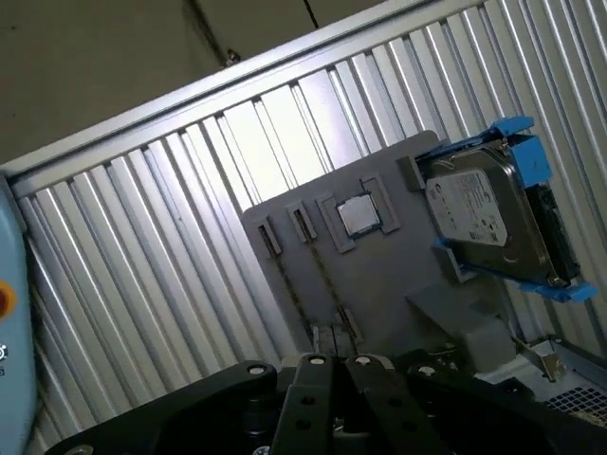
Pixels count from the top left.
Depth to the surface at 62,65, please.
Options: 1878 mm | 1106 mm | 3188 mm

1106 mm

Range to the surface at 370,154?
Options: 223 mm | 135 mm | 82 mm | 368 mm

368 mm

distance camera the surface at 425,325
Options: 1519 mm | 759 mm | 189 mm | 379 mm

379 mm

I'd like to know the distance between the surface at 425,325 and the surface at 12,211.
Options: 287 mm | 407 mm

407 mm

